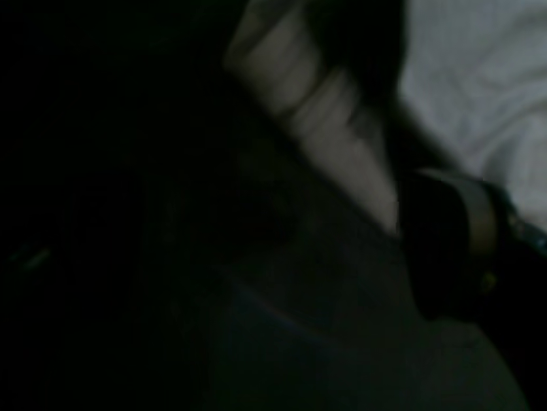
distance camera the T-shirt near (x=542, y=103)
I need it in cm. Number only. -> 27.2
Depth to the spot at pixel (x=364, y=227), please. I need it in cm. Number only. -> 17.8
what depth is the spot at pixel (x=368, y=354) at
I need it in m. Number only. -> 0.185
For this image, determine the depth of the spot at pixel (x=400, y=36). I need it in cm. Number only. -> 18.2
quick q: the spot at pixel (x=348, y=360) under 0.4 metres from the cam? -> yes
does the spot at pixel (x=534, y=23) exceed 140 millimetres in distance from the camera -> yes
